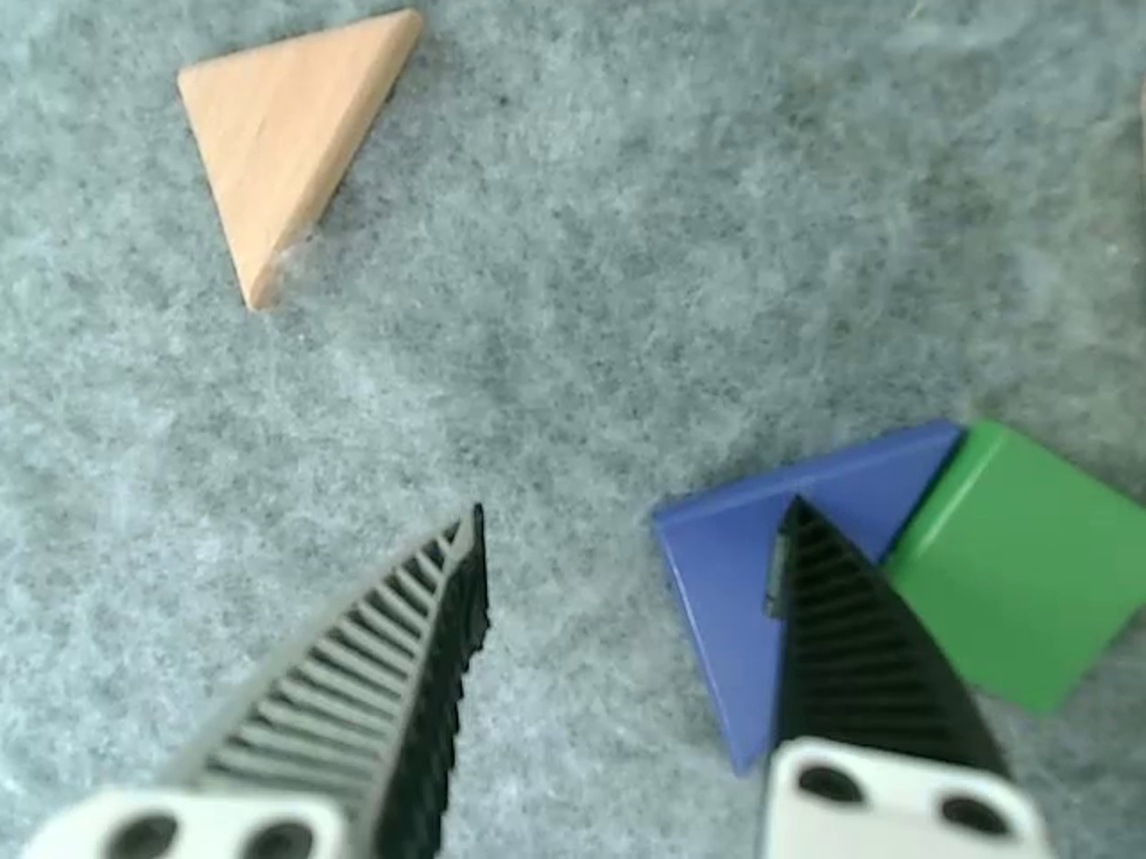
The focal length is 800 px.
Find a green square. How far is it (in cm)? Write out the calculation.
Position in the image: (1016, 562)
Edge pixels: (918, 508), (1115, 633)
Size in pixels = sqrt((1115 - 918)**2 + (633 - 508)**2) = 233 px
Actual size ~ 3.6 cm
Distance from the camera = focal length * actual size / size in pixels = 800 * 3.6 / 233 = 12.4 cm
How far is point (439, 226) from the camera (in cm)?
12.6
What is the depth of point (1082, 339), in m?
0.123
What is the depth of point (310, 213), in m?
0.121
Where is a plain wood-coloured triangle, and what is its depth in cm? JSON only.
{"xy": [280, 111], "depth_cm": 11.5}
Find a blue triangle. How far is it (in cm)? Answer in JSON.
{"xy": [718, 535], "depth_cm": 12.6}
